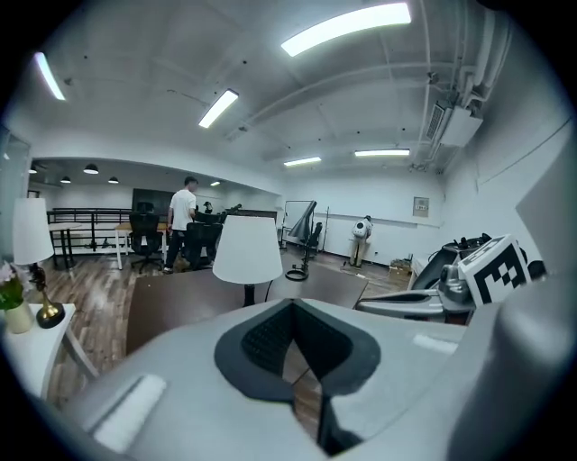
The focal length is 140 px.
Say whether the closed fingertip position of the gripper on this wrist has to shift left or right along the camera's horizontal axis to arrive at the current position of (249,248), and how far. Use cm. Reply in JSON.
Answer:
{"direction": "left", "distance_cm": 11.6}

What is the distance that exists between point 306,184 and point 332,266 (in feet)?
9.839

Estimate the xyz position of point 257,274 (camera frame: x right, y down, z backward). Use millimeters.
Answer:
(-86, 112, -346)

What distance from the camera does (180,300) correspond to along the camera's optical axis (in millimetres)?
425

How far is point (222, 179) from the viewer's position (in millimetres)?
3559

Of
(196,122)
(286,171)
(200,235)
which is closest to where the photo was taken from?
(200,235)

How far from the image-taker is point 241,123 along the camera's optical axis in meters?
2.704

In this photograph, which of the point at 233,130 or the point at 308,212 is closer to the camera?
the point at 308,212

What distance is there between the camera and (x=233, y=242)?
343 millimetres

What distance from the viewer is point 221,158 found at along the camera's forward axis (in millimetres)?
3351

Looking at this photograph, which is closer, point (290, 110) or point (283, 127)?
point (290, 110)

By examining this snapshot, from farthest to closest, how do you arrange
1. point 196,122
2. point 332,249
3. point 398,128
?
point 332,249
point 196,122
point 398,128

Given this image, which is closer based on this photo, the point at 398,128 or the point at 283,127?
the point at 398,128

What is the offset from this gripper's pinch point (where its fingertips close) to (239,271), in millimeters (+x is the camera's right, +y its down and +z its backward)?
(-138, 49, -220)

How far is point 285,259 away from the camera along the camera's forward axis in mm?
1183

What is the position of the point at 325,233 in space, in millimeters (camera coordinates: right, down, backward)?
(1196, 61, -4435)

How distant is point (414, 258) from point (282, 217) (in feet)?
15.463

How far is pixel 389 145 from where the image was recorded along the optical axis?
7.775ft

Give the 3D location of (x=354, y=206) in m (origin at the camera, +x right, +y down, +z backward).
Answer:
(1.948, -0.761, -3.830)

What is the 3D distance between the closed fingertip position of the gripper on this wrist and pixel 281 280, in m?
0.703

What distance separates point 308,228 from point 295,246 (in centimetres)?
420.5

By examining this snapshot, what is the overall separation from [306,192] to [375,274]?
134.01 inches

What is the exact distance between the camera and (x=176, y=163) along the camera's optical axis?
97.65 inches

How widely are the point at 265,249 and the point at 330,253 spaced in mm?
4386

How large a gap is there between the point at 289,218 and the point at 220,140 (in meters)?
3.157

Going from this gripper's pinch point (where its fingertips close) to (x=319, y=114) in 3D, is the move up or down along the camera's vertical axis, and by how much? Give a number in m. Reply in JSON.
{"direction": "up", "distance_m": 2.462}

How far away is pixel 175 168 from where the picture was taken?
2547 millimetres
